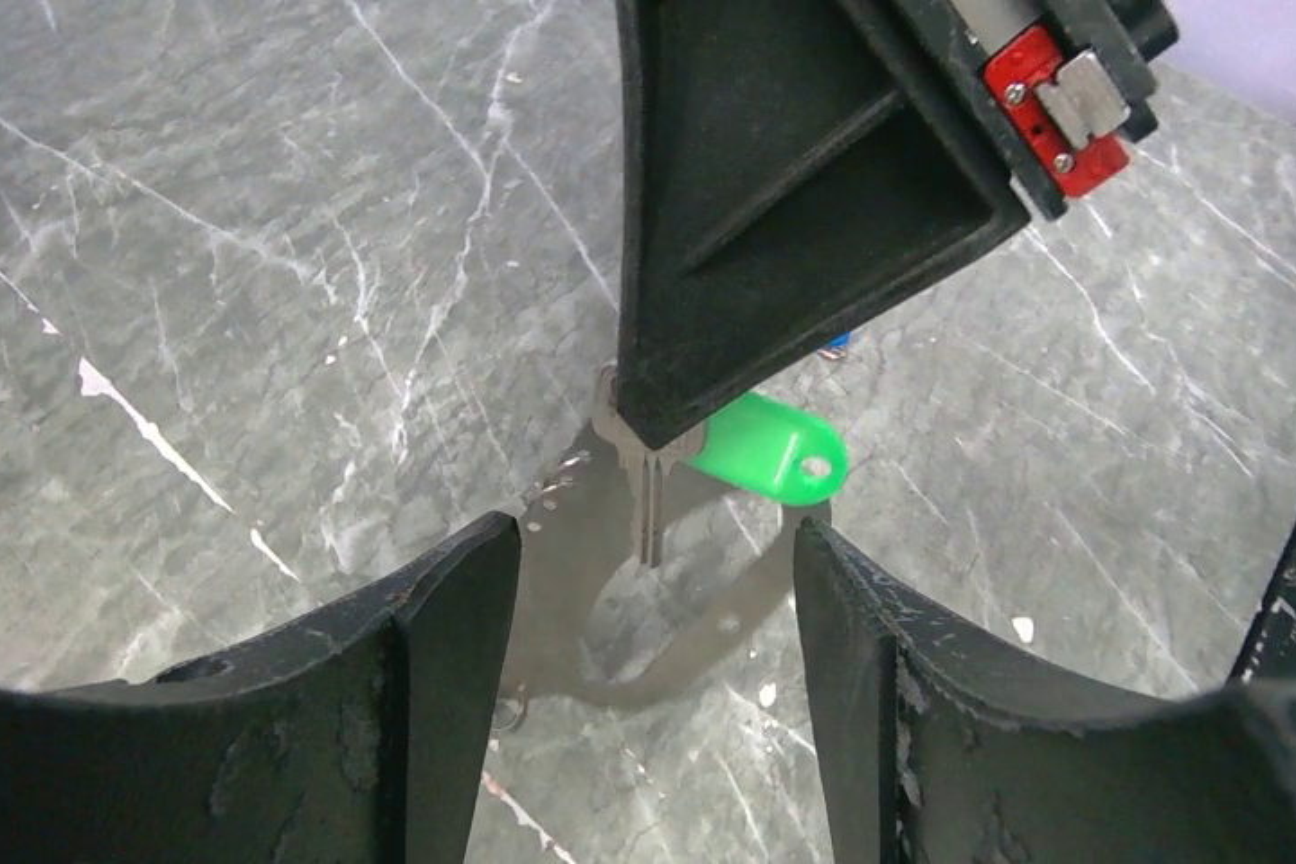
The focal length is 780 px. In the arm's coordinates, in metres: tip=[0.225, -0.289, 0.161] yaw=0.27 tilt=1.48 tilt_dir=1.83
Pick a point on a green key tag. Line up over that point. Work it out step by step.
Green key tag: at (774, 450)
Going straight down, the gripper lands at: (620, 718)
Error right in the picture ≈ 0.022 m
Error up in the picture ≈ 0.014 m
Picture right, in the arm's axes = (cos(yaw), sin(yaw)) = (cos(0.27), sin(0.27)) = (0.964, 0.267)
Picture up, in the arm's axes = (-sin(yaw), cos(yaw)) = (-0.267, 0.964)
Move = error right × picture right + error up × picture up = 0.022 × (0.964, 0.267) + 0.014 × (-0.267, 0.964) = (0.017, 0.019) m
Goal = tip + move = (0.225, -0.289) + (0.017, 0.019) = (0.242, -0.270) m
Distance to move = √(0.017² + 0.019²) = 0.025 m
Lined up to begin with (within 0.02 m)? 0.025 ≥ 0.02, so no
